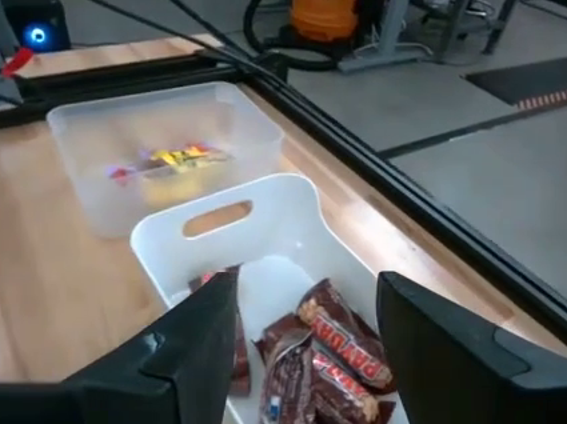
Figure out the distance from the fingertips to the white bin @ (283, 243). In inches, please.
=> About 9.9 inches from the white bin @ (283, 243).
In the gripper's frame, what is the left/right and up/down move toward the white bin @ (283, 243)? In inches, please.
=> Move 0.2 inches left and 3.5 inches down.
